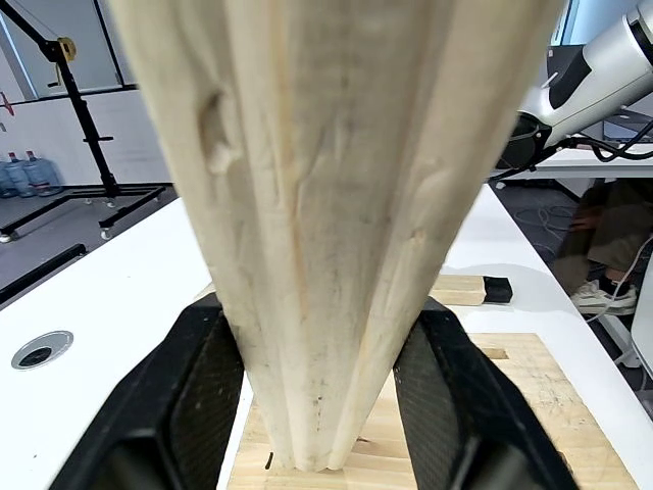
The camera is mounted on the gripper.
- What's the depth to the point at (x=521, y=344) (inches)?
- I'd estimate 11.5 inches.
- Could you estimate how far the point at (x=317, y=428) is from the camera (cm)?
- I'd estimate 10.5 centimetres.
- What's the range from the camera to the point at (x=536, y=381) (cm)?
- Estimated at 25.9 centimetres.
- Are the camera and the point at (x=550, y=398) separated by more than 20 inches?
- No
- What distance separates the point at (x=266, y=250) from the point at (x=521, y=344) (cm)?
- My estimate is 31.7 centimetres.
